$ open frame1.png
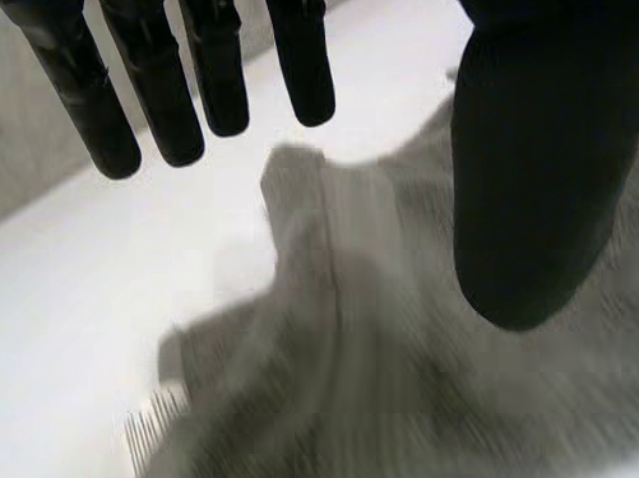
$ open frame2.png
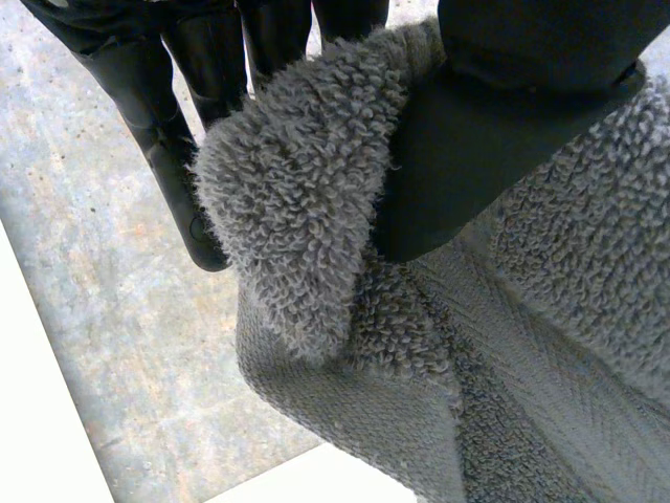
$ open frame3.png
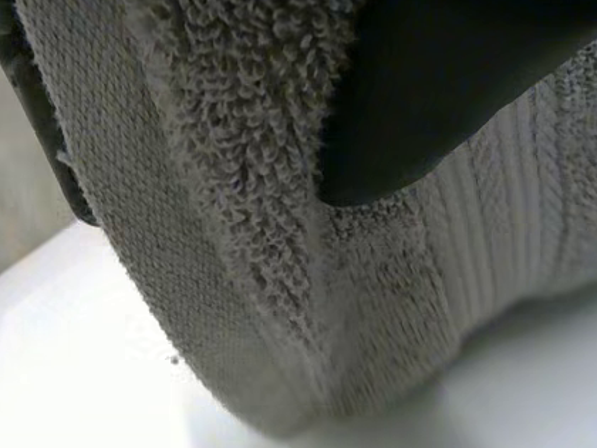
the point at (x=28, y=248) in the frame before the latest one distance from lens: 609 mm.
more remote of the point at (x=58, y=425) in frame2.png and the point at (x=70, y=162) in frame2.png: The point at (x=70, y=162) in frame2.png.
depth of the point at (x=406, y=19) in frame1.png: 752 mm.
